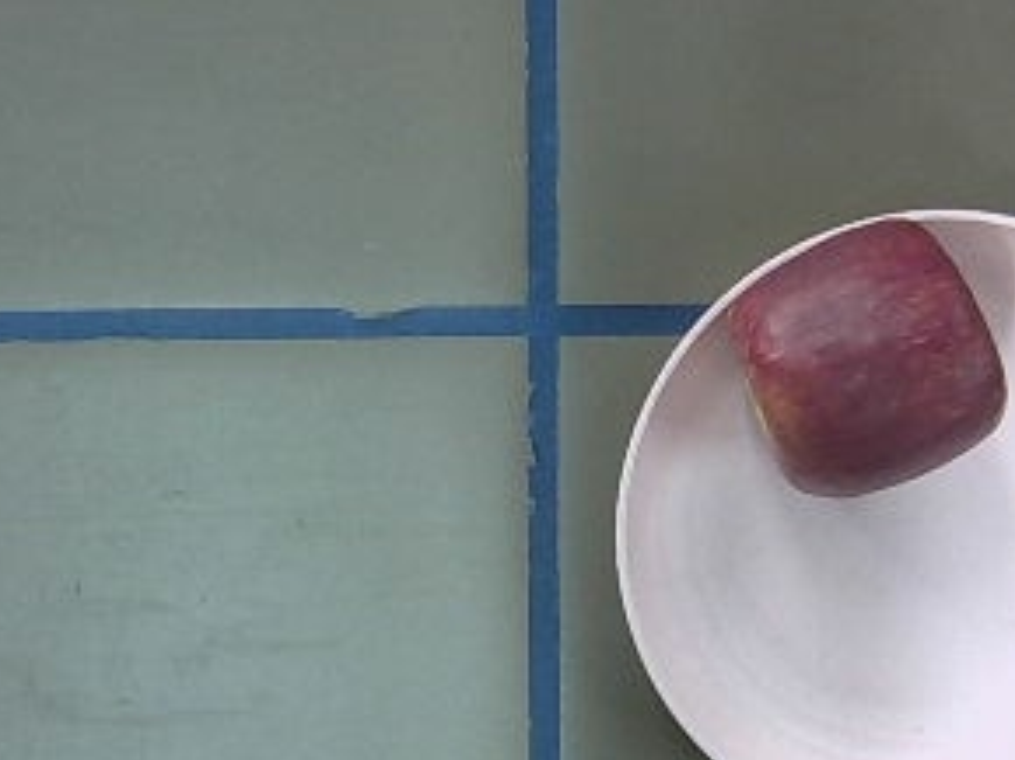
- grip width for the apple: 6.8 cm
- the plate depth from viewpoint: 52.8 cm
